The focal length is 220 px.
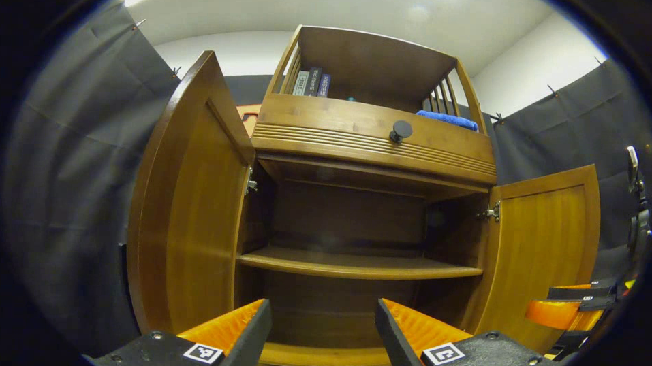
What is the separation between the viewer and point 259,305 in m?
0.125

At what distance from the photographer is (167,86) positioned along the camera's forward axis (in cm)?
84.8

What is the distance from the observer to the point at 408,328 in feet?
0.275

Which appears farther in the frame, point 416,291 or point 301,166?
point 416,291

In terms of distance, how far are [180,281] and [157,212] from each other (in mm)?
82

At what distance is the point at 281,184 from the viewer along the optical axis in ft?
2.302

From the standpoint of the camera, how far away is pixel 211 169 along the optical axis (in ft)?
0.705

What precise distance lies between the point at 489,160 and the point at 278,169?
1.704 ft

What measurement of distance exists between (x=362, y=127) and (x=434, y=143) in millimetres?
161

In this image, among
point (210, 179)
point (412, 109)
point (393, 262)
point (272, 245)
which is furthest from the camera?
point (412, 109)

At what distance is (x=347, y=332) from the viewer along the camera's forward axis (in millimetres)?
547

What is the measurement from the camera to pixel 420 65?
27.18 inches

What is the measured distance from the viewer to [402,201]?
0.752 m

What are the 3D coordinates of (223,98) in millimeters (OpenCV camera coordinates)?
(-108, -102, 197)

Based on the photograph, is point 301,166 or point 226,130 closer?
point 226,130

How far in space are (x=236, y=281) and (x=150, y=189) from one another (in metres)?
0.300

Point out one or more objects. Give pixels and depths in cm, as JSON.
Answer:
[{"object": "wooden shoe cabinet", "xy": [368, 152], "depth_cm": 40.4}, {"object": "blue cloth", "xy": [449, 119], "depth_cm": 46.7}, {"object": "black knob", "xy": [400, 130], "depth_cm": 38.5}]

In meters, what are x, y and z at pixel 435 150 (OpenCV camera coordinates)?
(0.230, -0.082, 0.417)
